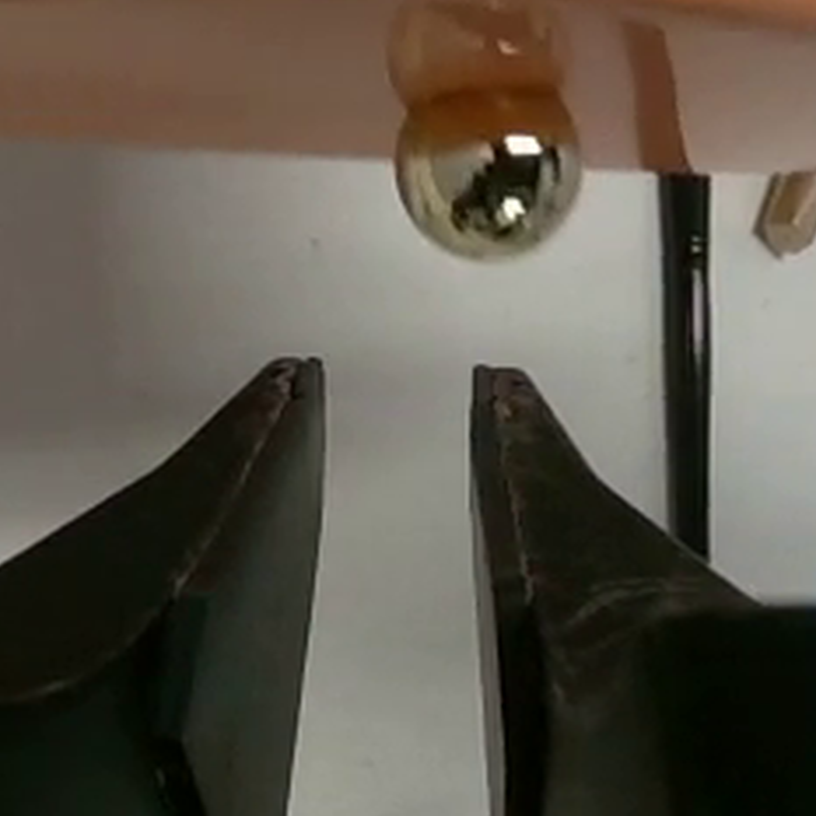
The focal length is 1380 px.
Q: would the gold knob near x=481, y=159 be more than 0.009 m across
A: yes
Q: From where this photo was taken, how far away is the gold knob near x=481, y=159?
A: roughly 0.156 m
